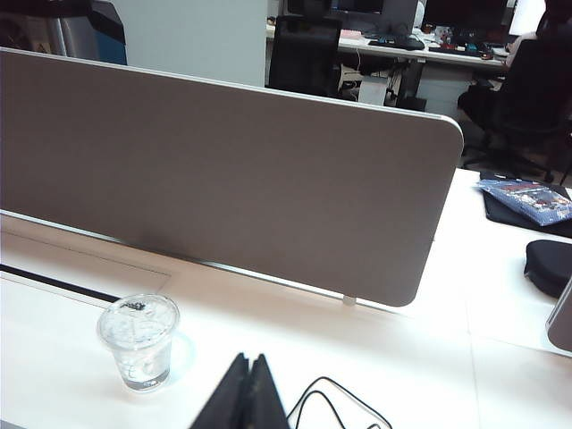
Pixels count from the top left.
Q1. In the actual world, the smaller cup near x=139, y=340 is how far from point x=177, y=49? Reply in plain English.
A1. Straight-line distance, the smaller cup near x=139, y=340 to point x=177, y=49: 76.6 in.

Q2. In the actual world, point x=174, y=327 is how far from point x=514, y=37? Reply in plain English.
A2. Straight-line distance, point x=174, y=327 to point x=514, y=37: 150.2 in.

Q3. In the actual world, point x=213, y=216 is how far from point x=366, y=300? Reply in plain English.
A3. Straight-line distance, point x=213, y=216 to point x=366, y=300: 12.2 in.

